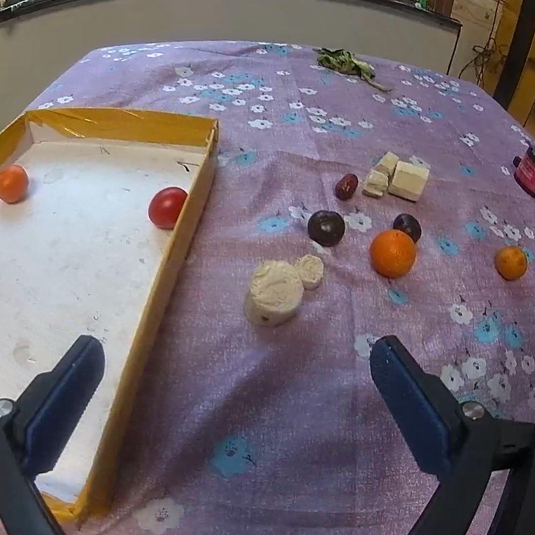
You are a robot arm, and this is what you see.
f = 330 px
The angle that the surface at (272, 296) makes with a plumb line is 84°.
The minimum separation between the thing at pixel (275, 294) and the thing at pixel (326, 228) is 2 inches.
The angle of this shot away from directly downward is 37°.
